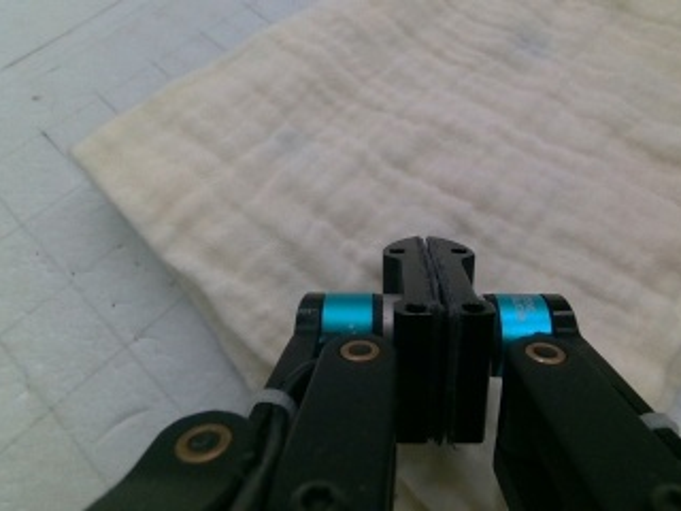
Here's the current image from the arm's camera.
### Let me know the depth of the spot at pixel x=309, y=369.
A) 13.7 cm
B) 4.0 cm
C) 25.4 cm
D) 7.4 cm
D

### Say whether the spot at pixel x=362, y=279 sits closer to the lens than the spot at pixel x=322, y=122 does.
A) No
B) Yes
B

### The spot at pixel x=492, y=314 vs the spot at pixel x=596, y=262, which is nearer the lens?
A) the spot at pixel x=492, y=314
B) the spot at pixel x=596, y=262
A

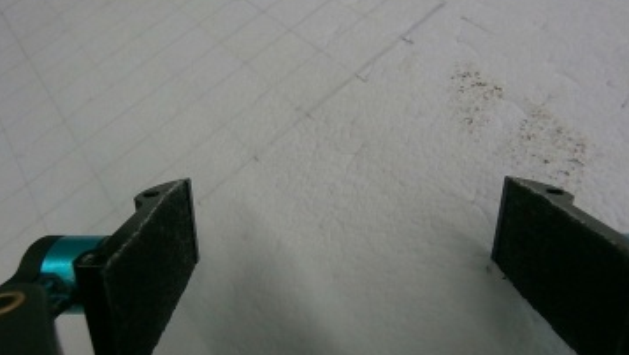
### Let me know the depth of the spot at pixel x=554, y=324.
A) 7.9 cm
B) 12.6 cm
A

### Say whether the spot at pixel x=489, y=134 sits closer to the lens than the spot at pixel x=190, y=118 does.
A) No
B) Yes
B

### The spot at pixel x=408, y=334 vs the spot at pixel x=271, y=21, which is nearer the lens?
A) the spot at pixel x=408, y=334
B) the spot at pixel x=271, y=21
A

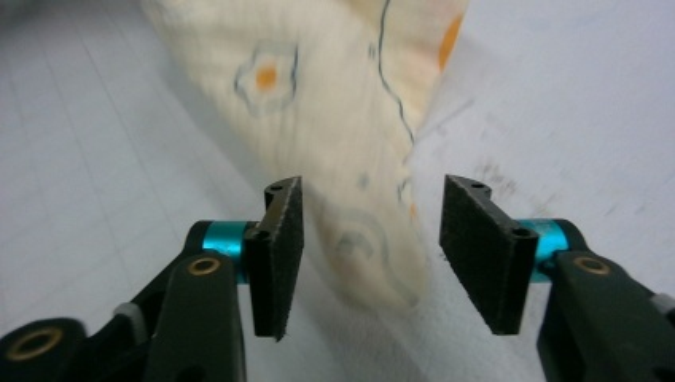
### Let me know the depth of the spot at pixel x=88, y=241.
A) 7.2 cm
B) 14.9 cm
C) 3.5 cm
B

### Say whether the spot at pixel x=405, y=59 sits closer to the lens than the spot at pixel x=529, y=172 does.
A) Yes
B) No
B

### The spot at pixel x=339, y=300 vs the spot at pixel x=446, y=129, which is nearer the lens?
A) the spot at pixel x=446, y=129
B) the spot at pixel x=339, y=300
B

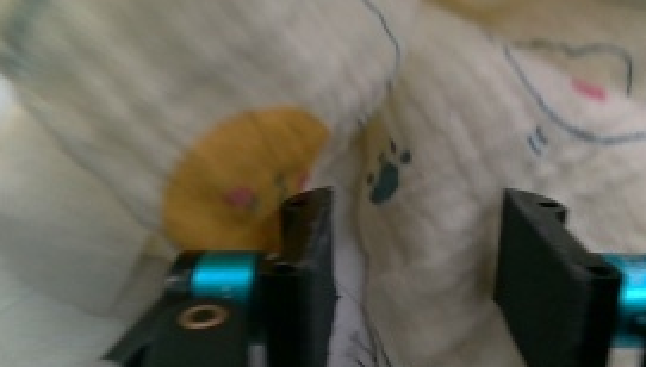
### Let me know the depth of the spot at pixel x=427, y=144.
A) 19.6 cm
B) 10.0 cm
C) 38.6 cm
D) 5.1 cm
B

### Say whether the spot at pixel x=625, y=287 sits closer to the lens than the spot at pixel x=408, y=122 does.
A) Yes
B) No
A

